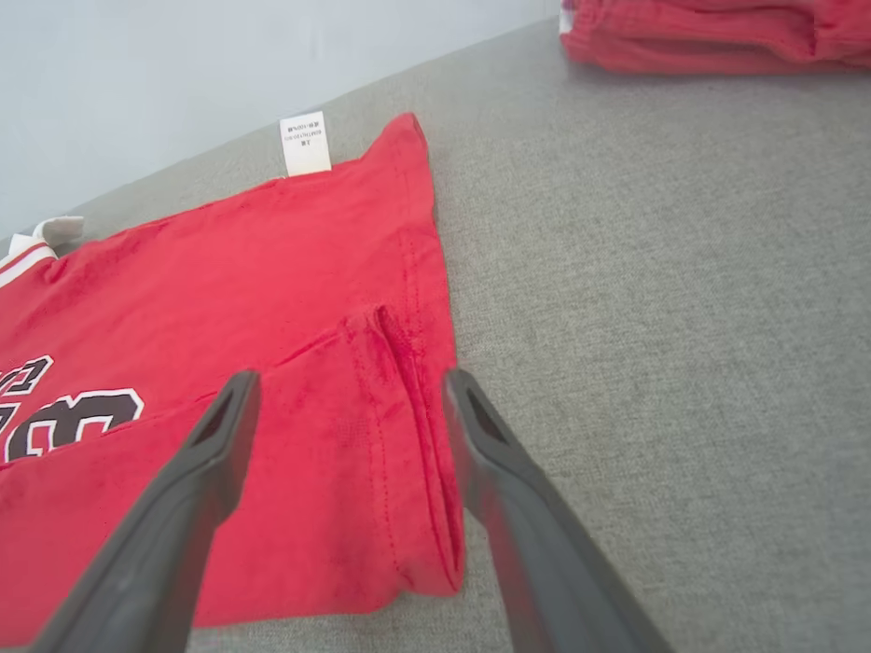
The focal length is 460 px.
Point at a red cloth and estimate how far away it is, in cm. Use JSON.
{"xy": [633, 35], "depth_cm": 20.0}
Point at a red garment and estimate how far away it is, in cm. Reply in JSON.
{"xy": [281, 283], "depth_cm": 21.7}
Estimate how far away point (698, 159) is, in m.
0.179
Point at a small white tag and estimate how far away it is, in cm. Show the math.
Position in the image: (302, 129)
Edges: (300, 116), (310, 173)
Apparent size = √((310 - 300)² + (173 - 116)²) = 58 px
Physical size ≈ 3.0 cm
Depth = focal length · physical size / apparent size = 460 · 3.0 / 58 = 23.8 cm
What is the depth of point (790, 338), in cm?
13.2
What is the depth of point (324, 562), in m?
0.138
